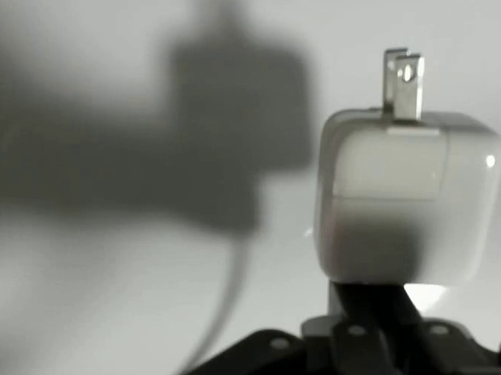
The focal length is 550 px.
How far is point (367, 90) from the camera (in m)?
0.222
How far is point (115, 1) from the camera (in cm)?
19.5
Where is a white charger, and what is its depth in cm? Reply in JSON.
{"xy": [409, 160], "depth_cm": 13.5}
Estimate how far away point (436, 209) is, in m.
0.141
